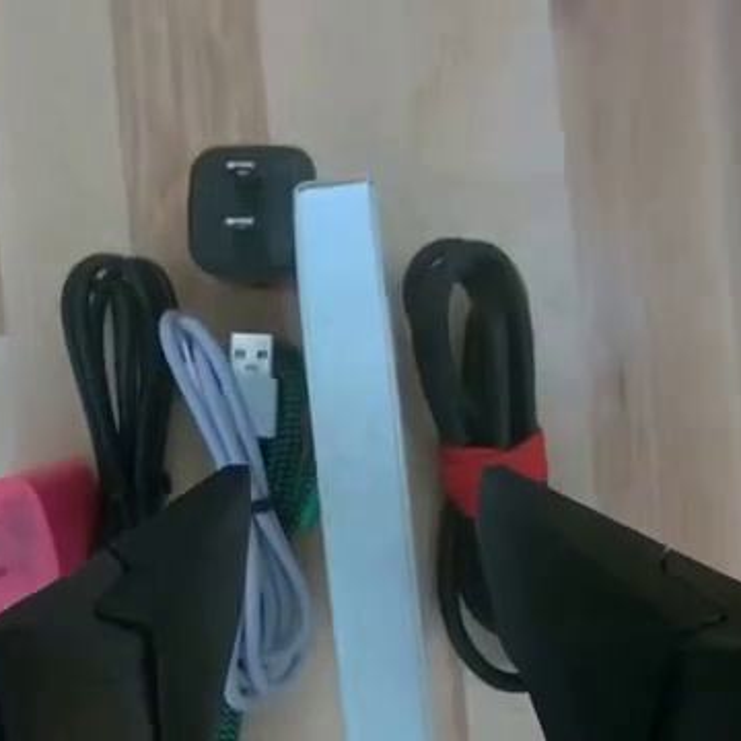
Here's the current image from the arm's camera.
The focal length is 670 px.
Moving the pink plug block @ [11, 540] over to the small black adapter requires a horizontal shift in the frame to the right.
The way the small black adapter must go, vertically in the frame, to land at the pink plug block @ [11, 540] is down.
Seen from the camera, the offset of the long white box @ [367, 495] from the pink plug block @ [11, 540] is 9 centimeters to the right, 2 centimeters up and 5 centimeters back.
